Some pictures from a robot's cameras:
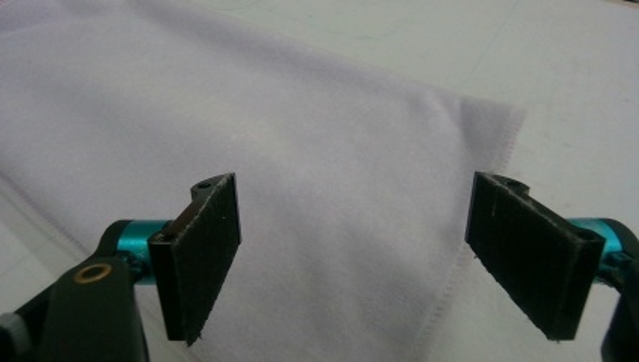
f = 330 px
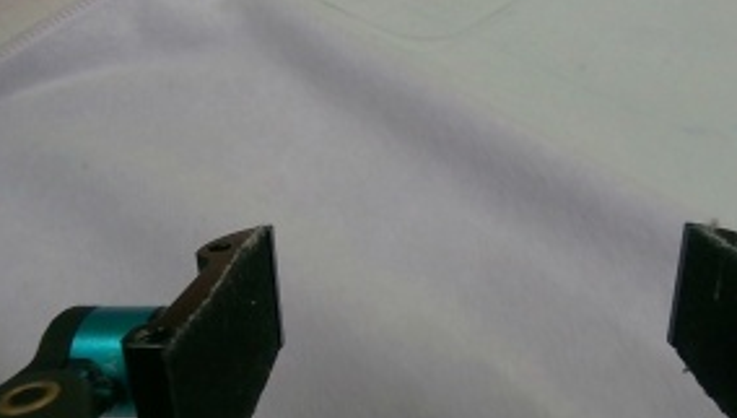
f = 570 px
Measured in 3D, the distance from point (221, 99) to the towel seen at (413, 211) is 11 cm.
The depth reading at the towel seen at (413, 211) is 20 cm.
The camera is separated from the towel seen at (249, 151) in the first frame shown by 18 cm.
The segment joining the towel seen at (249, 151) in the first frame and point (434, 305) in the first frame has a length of 12 cm.
